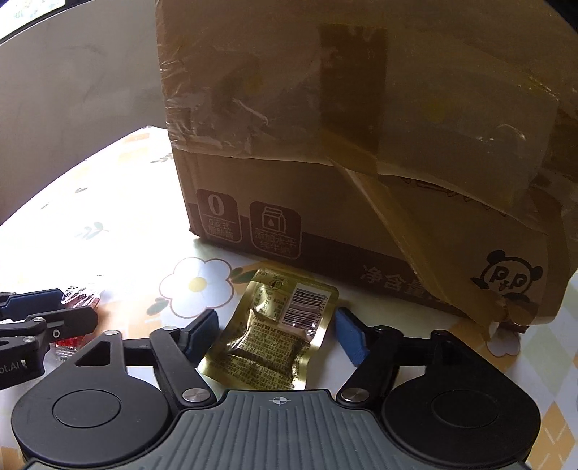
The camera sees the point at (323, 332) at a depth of 6.0 inches.
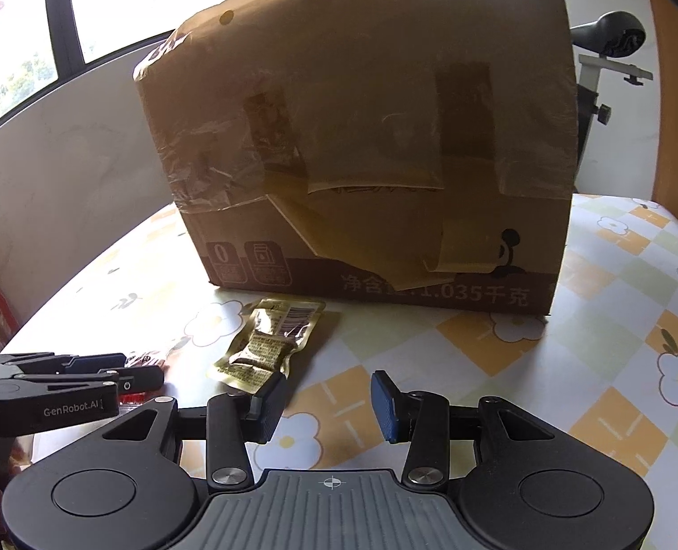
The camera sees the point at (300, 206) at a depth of 6.7 inches.
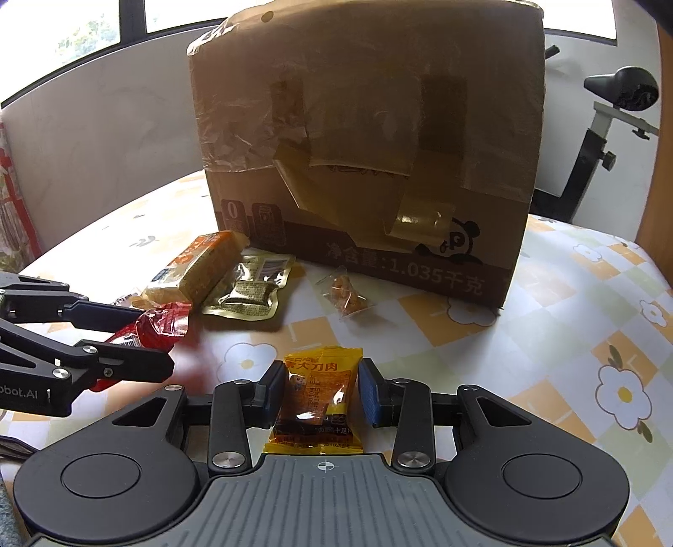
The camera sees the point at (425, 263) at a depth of 8.7 inches.
